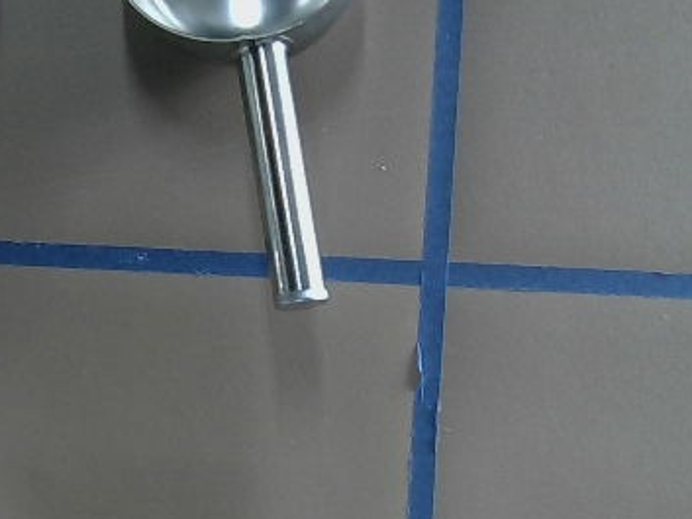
In this image, the depth of pixel (645,128) is roughly 373 mm.
The distance between the lens and pixel (253,422) is 360 mm.
From the lens, pixel (4,512) is about 355 mm away.
The z-distance from the camera to pixel (383,476) is 360 mm.
Measured from the camera, pixel (608,196) is 371 mm away.
The camera depth at pixel (316,476) is 359 mm.
As far as I can tell, pixel (10,151) is 366 mm from the camera.
